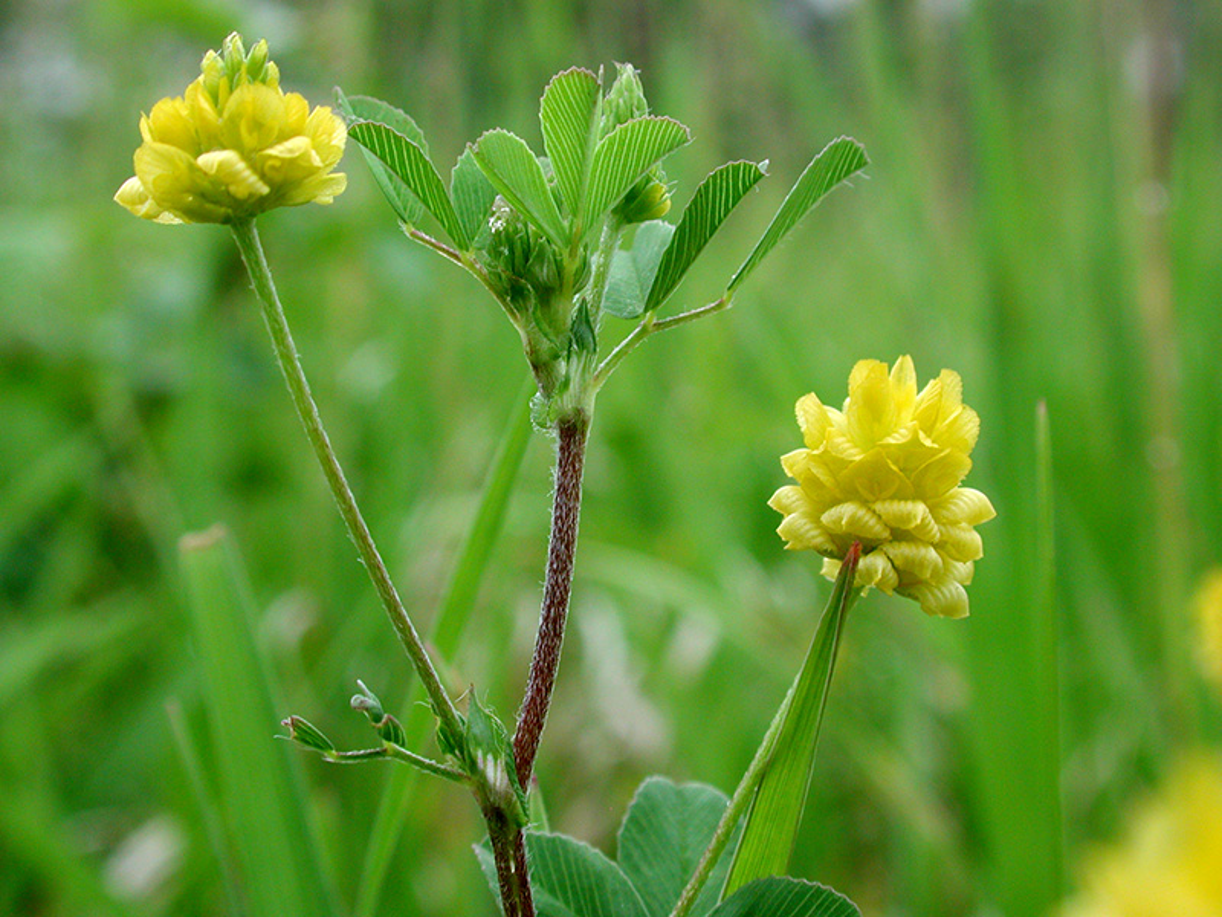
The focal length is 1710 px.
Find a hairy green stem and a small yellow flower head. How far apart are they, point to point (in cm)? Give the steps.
Hairy green stem: at (335, 471), depth ≈ 8.6 cm
Small yellow flower head: at (891, 485), depth ≈ 8.9 cm
Gap across the image ≈ 2.8 cm
Depth gap = 8.9 − 8.6 = 0.3 cm
Distance = √(gap across the image² + depth gap²) = √(2.8² + 0.3²) = 2.8 cm
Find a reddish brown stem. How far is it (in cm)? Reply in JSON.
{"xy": [553, 592], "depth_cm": 8.9}
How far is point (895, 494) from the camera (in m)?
0.09
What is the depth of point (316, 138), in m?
0.09
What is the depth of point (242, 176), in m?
0.09
